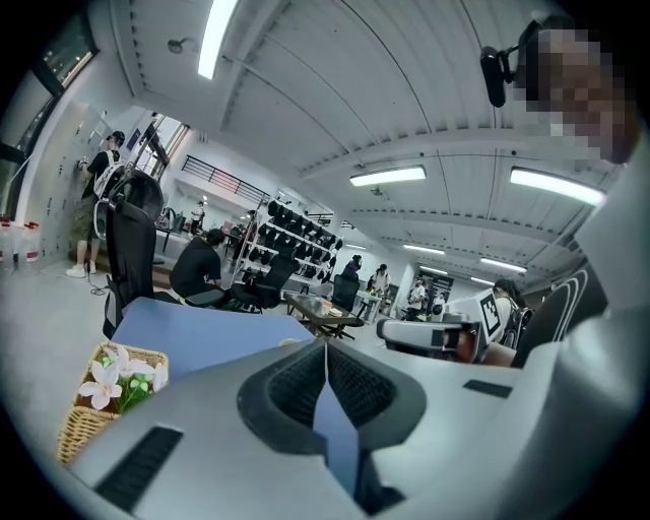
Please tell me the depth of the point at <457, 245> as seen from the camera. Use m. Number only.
3.42
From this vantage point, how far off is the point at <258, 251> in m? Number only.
2.47
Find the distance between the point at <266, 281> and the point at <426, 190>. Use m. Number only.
3.00
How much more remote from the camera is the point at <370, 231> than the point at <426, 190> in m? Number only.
2.47
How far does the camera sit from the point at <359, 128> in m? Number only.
1.61
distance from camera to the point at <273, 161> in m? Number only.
2.82
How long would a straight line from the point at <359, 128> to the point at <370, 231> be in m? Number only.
3.35
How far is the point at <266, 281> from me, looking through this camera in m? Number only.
2.01
